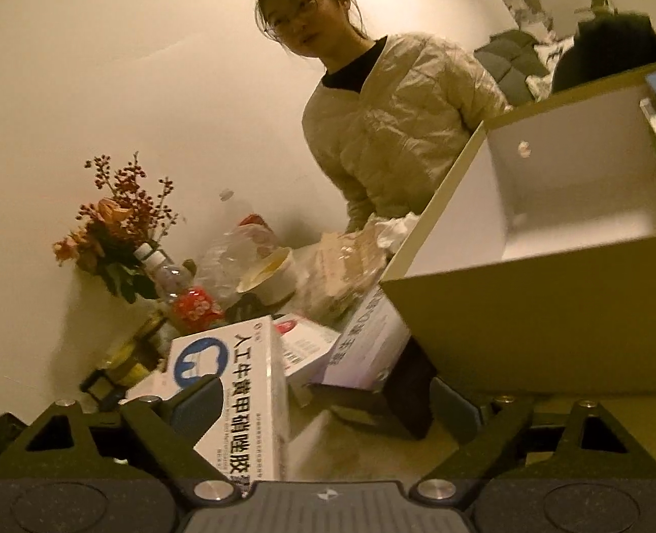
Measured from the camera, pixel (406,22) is 159.5 centimetres away.
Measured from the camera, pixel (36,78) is 61.4 centimetres away.
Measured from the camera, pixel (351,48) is 68.0 centimetres away.
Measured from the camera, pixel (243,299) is 56.3 centimetres away.
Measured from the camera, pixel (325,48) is 67.6 centimetres away.
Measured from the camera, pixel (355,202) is 85.8 centimetres away.
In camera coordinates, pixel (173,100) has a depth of 83.6 centimetres.
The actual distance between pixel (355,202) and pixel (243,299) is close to 40.2 centimetres.
